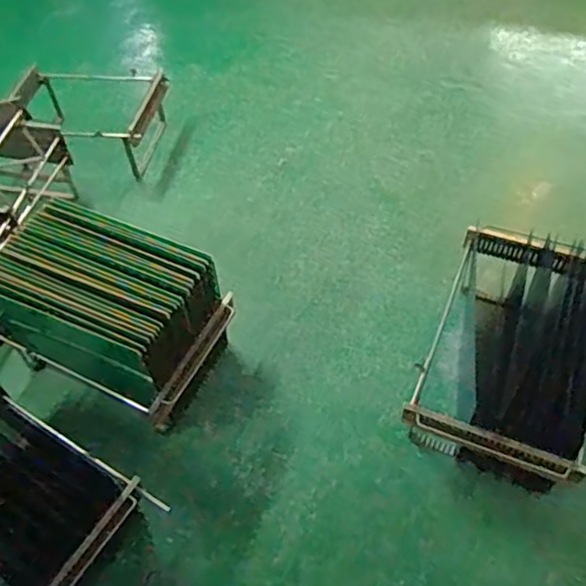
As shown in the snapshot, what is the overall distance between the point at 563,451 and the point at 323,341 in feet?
2.585

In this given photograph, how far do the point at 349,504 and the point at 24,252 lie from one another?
1.164 meters

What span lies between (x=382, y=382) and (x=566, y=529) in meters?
0.626

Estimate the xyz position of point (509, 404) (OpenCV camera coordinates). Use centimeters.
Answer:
(53.4, 27.7, 152.0)

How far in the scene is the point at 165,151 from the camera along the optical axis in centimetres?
276.0

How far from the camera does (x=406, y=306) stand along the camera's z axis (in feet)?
6.910

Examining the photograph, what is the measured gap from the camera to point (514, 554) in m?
1.588

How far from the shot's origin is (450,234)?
235.7cm

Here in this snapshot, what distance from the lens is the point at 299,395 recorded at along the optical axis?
1.871m

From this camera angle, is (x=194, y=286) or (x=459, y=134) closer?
(x=194, y=286)

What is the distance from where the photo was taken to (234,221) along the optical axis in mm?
2377

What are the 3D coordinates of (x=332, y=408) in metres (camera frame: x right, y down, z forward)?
(0.121, 0.354, 1.847)

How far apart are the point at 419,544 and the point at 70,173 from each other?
6.190 feet

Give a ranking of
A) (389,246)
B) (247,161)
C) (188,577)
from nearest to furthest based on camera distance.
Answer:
(188,577), (389,246), (247,161)

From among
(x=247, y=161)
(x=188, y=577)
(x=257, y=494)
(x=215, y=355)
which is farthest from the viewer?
(x=247, y=161)

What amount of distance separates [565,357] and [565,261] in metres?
0.344

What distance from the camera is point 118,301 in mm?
1618

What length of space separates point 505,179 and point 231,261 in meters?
1.217

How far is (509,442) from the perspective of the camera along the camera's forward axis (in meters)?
1.510

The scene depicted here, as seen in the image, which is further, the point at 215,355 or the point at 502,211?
the point at 502,211

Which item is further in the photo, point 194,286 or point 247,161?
point 247,161

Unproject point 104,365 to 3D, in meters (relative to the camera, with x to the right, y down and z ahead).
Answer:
(-0.623, 0.240, 1.953)

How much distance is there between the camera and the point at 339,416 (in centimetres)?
183.3
